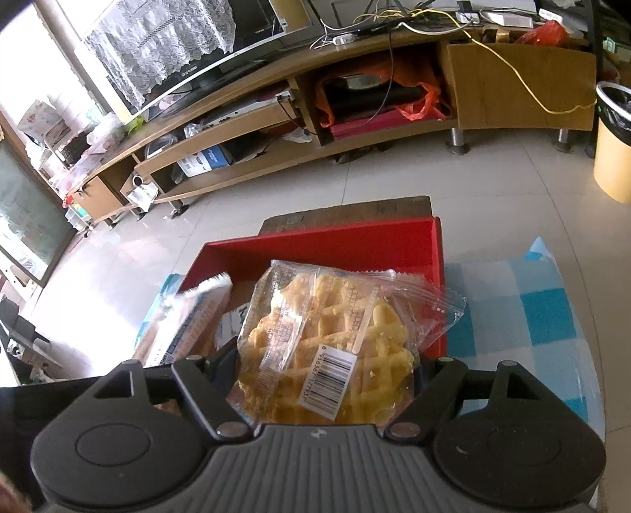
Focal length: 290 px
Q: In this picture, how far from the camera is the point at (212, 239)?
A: approx. 95.7 centimeters
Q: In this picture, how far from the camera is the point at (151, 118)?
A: approx. 112.7 centimeters
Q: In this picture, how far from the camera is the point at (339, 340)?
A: approx. 10.5 centimeters
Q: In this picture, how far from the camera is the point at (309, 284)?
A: approx. 12.1 centimeters
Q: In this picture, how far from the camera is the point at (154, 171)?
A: approx. 100.7 centimeters
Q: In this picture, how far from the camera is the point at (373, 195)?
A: approx. 79.3 centimeters
